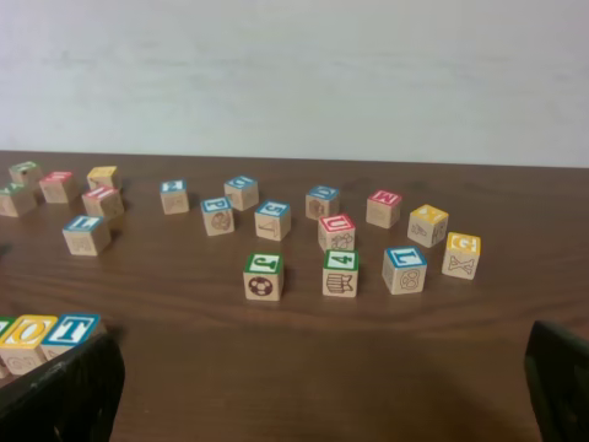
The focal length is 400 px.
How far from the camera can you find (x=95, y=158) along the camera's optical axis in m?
0.645

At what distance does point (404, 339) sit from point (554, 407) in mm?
240

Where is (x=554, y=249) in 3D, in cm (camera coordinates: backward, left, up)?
(-40.8, -27.7, -3.1)

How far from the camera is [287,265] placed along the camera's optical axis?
398 millimetres

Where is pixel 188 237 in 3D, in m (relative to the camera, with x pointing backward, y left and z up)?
(-0.446, 0.116, -0.018)

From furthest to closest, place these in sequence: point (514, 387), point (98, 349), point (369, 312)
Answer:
point (369, 312) > point (514, 387) > point (98, 349)

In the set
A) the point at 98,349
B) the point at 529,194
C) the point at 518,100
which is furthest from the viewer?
the point at 518,100

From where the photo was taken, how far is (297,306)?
13.76 inches

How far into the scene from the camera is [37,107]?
63.7 cm

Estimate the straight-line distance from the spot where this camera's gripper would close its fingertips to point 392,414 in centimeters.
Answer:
19.8

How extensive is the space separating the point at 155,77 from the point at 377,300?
1.517ft

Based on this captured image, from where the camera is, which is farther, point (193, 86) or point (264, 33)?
point (193, 86)

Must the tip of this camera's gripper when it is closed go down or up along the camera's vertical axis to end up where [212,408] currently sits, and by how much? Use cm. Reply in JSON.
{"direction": "down", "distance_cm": 9.1}

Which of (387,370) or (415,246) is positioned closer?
(387,370)

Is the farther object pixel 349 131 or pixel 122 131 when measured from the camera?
pixel 122 131

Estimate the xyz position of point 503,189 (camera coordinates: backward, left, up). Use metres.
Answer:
(-0.526, -0.286, 0.043)

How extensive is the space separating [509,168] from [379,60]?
25.6 centimetres

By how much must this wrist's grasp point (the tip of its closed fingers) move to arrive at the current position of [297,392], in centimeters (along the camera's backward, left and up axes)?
(-18.2, 0.2, -8.5)

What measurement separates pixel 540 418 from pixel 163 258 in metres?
0.378

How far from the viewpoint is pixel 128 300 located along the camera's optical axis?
363mm

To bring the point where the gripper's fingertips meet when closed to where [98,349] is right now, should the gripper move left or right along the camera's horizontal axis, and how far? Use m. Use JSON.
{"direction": "left", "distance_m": 0.048}

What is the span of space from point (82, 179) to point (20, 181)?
73 millimetres

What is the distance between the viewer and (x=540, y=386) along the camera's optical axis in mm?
86

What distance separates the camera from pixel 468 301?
1.137 ft

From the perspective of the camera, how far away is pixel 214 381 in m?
0.287

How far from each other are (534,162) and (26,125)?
31.75 inches

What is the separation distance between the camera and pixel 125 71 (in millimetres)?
592
